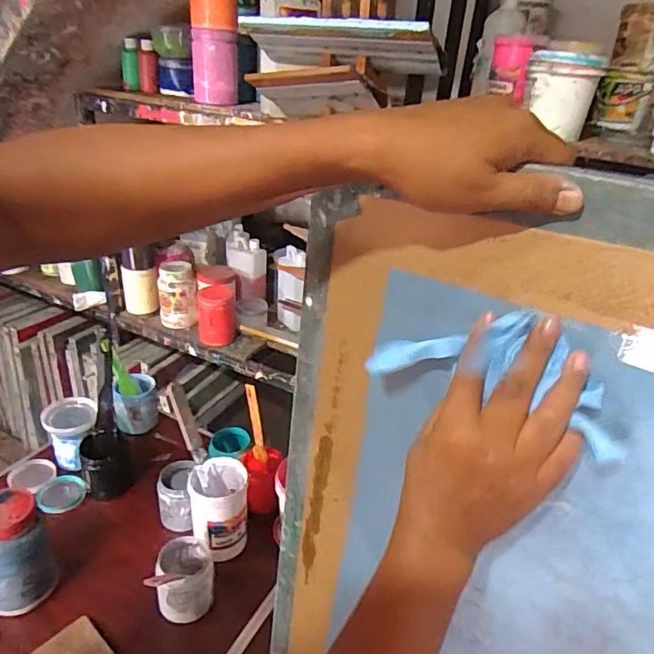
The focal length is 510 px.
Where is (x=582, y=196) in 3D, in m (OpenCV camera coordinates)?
(0.138, -0.071, 0.275)

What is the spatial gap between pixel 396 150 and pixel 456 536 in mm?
231

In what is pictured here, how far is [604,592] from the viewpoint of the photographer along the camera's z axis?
1.136 ft

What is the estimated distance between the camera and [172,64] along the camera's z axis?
3.563 feet

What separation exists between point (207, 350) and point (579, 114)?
3.147ft

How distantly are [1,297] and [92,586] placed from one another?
120.5 centimetres

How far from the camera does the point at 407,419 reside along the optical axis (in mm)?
414

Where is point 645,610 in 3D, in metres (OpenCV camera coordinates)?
(0.207, 0.184, 0.331)

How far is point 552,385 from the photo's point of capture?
29.4cm

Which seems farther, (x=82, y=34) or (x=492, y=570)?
(x=82, y=34)

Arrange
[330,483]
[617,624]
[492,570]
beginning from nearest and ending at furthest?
[617,624]
[492,570]
[330,483]

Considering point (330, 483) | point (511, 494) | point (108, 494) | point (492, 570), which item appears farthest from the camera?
point (108, 494)

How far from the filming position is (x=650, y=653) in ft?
1.10

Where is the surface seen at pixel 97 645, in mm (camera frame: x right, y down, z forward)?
(-326, 452, 723)

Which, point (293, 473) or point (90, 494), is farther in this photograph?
point (90, 494)

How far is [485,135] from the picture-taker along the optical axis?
0.927ft

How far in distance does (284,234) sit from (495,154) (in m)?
1.54

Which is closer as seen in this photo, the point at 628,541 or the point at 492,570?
the point at 628,541

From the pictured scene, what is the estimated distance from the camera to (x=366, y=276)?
381 mm

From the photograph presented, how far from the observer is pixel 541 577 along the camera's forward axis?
0.37 m

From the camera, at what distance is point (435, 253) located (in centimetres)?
34.3

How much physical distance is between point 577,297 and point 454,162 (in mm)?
107

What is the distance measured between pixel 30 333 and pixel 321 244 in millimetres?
1461
